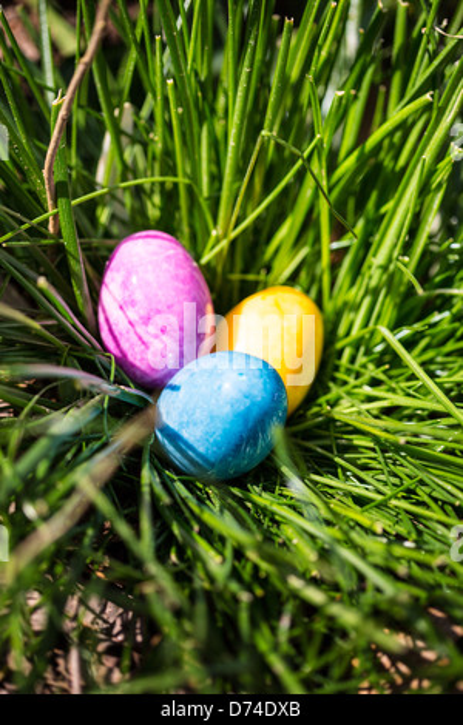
Check whether the width of the easter egg at (153, 307) is under 1.1 inches. True or false?
=> False.
For my lab report, what is the width of the blue easter egg at (221, 415) in inches? Round it. Leave out the unit.
=> 2
Determine whether the yellow easter egg at (278, 335) is narrower than 2 inches. True or false?
=> True.
